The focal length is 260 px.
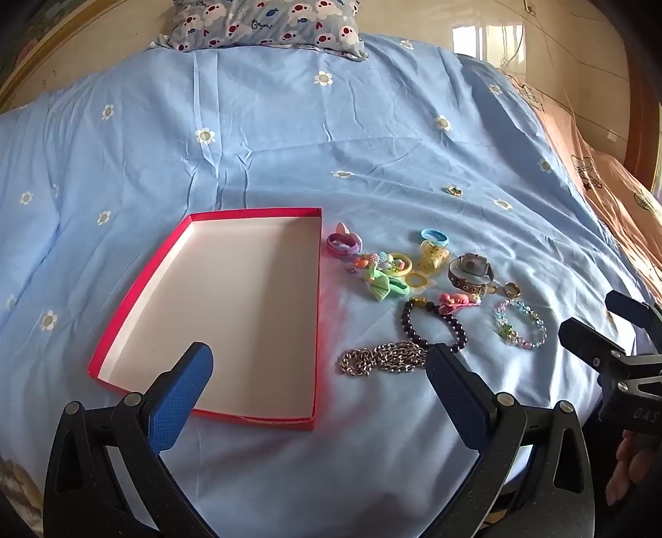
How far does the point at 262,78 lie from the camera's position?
0.48m

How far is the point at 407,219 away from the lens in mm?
352

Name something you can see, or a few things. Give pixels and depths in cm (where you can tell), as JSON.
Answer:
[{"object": "pastel bead bracelet", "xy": [521, 326]}, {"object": "dark bead bracelet", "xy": [435, 326]}, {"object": "silver chain", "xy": [384, 358]}, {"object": "blue bed", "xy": [289, 137], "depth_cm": 52.6}, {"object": "watch", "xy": [472, 269], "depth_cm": 25.9}, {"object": "white floor", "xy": [198, 306], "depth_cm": 25.1}]

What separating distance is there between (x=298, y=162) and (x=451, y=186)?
0.33 meters

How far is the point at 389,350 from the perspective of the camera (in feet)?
0.64

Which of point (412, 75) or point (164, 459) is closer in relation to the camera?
point (164, 459)

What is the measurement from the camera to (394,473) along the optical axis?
12.1cm

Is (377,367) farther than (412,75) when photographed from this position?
No

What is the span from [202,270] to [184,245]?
0.08 meters

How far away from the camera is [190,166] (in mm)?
491

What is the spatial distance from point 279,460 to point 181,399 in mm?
103

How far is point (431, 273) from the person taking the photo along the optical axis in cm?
27.3

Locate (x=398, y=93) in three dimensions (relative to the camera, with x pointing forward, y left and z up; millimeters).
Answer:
(520, -205, 461)

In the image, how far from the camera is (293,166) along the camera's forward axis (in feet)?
1.68

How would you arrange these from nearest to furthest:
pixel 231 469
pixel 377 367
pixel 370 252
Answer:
pixel 231 469 < pixel 377 367 < pixel 370 252

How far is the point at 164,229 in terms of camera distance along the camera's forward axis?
1.345ft

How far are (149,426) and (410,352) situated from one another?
186mm

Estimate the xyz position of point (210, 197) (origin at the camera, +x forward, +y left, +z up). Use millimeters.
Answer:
(479, 223, 154)
